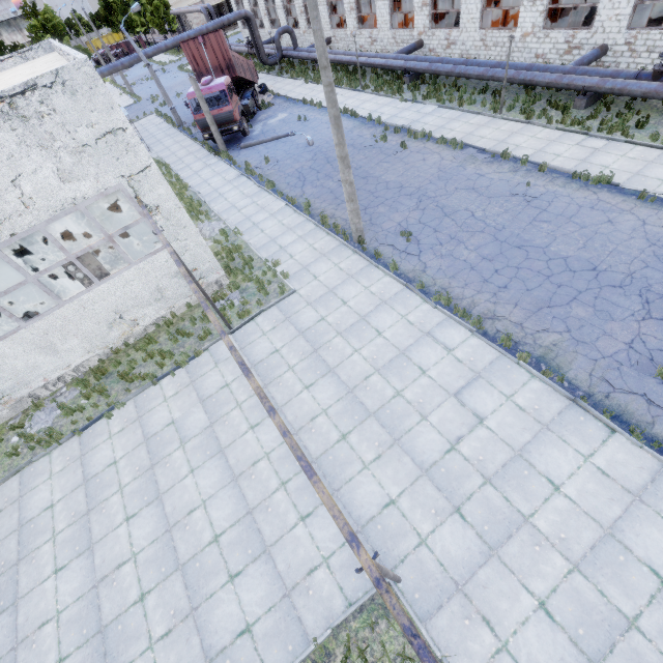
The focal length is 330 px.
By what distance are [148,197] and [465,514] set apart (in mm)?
12915

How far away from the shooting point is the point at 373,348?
1065cm

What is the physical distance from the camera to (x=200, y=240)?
41.8 ft

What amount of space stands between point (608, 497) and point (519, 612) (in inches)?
118

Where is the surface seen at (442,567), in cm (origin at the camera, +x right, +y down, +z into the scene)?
(231, 490, 689)

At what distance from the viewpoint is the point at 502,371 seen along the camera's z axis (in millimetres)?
9188

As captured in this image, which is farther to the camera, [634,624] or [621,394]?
[621,394]

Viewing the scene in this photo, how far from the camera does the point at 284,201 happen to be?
1755 cm

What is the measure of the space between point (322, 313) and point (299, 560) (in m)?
7.46

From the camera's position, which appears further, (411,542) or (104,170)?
(104,170)

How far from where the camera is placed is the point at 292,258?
573 inches

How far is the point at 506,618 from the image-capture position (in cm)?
621

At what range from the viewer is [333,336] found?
37.2ft

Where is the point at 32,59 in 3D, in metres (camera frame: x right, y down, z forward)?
(-22.22, -20.21, 24.64)

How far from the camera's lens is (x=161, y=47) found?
28750 mm

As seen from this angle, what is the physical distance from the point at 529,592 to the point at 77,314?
15004 mm

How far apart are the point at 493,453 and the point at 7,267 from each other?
19.5 meters

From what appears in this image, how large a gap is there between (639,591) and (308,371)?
860 centimetres

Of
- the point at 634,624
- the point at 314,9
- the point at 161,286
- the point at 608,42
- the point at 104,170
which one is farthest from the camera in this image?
the point at 608,42

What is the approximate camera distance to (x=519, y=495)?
734 cm

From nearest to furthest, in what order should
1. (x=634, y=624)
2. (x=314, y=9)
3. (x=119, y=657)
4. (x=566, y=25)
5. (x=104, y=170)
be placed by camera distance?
(x=634, y=624) → (x=119, y=657) → (x=314, y=9) → (x=104, y=170) → (x=566, y=25)

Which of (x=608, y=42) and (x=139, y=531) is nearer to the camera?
(x=139, y=531)

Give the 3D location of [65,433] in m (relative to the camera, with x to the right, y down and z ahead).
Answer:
(-9.16, 3.52, 11.42)
